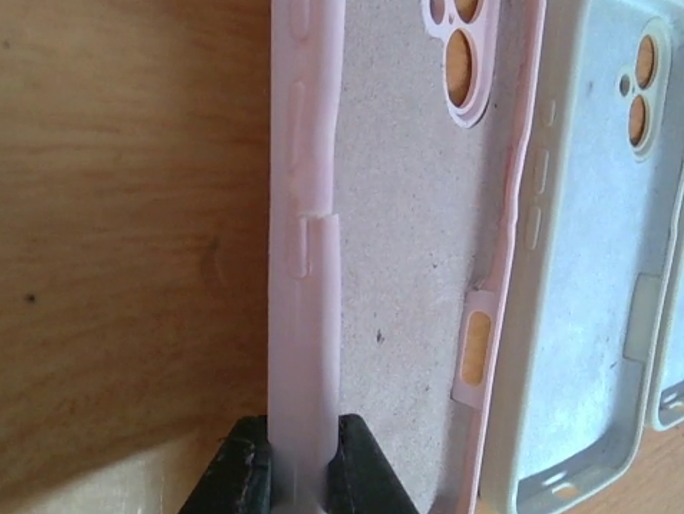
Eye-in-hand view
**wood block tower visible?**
No

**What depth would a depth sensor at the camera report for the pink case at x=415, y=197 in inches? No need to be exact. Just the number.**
5

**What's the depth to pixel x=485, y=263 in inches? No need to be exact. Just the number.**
5

